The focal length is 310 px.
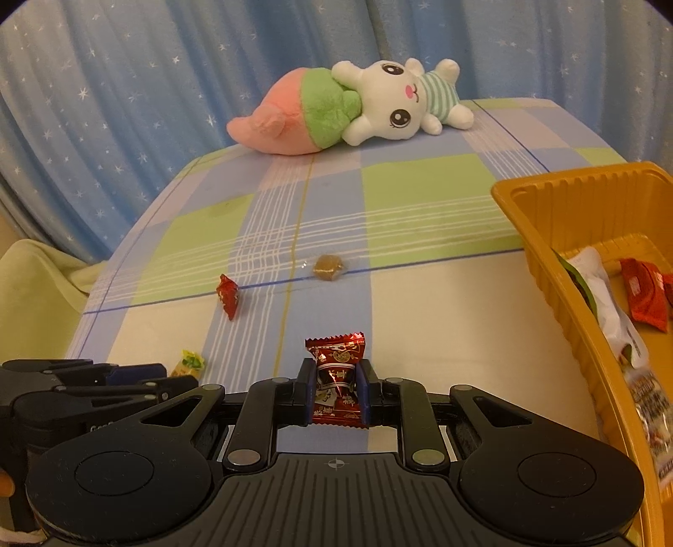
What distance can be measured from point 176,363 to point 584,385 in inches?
12.60

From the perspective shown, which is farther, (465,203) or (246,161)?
(246,161)

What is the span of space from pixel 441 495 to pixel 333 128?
420 mm

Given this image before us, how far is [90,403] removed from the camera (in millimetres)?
116

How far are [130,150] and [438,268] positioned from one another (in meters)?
0.846

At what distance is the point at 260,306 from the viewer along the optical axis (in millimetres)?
270

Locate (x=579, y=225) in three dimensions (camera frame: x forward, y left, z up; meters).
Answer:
(0.199, -0.202, 0.054)

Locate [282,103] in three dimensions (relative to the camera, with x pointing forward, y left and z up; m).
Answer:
(0.362, 0.069, 0.249)

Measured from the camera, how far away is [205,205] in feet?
1.429

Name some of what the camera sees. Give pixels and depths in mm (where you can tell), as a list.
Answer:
- blue star-patterned curtain (125,105): 560 mm
- pale yellow cloth (37,286)
- dark red wrapped candy (336,379): 139 mm
- orange tray (547,269): 140 mm

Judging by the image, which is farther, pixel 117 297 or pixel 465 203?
pixel 117 297

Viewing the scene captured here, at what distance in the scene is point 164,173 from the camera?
0.736 m

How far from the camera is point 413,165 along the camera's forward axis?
0.350m

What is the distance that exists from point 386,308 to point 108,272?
439mm

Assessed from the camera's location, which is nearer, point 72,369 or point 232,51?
point 72,369

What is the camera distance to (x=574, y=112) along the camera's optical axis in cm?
51.3

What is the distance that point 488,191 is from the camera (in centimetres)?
28.6

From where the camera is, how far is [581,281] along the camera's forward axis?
0.542 feet
